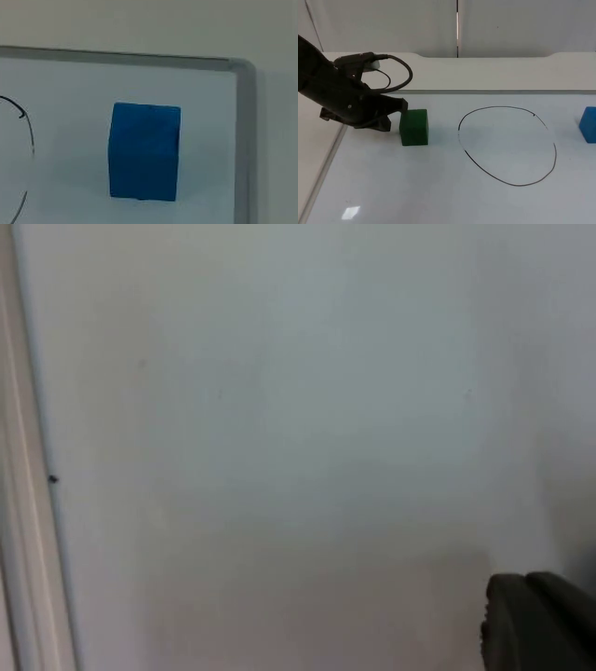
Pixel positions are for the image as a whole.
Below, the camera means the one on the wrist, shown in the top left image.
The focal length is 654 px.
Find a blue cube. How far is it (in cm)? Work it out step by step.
Position in the image: (143, 151)
Opposite edges: (140, 199), (146, 105)
Apparent span = sqrt((146 - 140)^2 + (199 - 105)^2) = 94 px
Physical span ≈ 6.8 cm
Distance from the camera = focal length * physical span / apparent span = 654 * 6.8 / 94 = 47.3 cm
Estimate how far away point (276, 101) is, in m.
0.56
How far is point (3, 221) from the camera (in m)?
0.47
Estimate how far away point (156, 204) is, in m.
0.48
